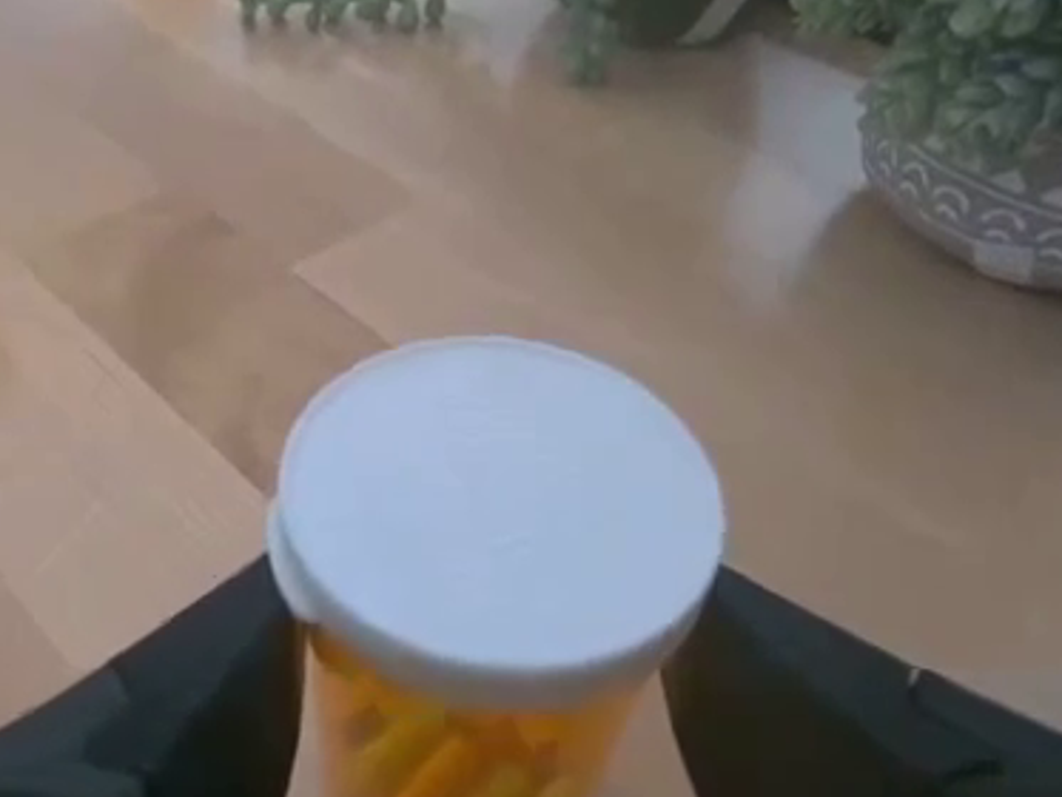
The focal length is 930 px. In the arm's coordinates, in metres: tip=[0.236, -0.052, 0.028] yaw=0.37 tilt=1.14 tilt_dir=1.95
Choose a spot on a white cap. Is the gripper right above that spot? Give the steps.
White cap: pixel (496, 525)
Spot straight below the gripper: (486, 608)
Offset right in the image ≈ -0.001 m
Offset up in the image ≈ -0.007 m (as if seen from straight overhead; perspective puts the point's pixel above the landing spot)
Image right, in the arm's axes = (cos(yaw), sin(yaw)) = (cos(0.37), sin(0.37)) = (0.932, 0.362)
Image up, in the arm's axes = (-sin(yaw), cos(yaw)) = (-0.362, 0.932)
Move = offset right × image right + offset up × image up = -0.001 × (0.932, 0.362) + (-0.007) × (-0.362, 0.932) = (0.002, -0.007) m
Target = tip + move = (0.236, -0.052) + (0.002, -0.007) = (0.238, -0.059) m
Length of the move = √(0.002² + (-0.007)²) = 0.007 m
Lined up (within 0.02 m)? 0.007 < 0.02, so yes
